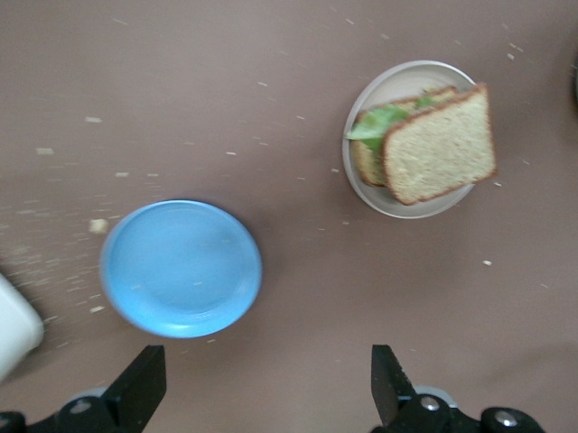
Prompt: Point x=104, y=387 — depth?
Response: Its depth is about 0.517 m.

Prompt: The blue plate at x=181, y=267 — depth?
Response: Its depth is about 0.472 m.

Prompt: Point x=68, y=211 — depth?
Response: Its depth is about 0.435 m.

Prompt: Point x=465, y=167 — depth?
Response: Its depth is about 0.430 m.

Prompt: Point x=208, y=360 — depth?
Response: Its depth is about 0.527 m.

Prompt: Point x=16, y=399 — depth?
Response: Its depth is about 0.504 m.

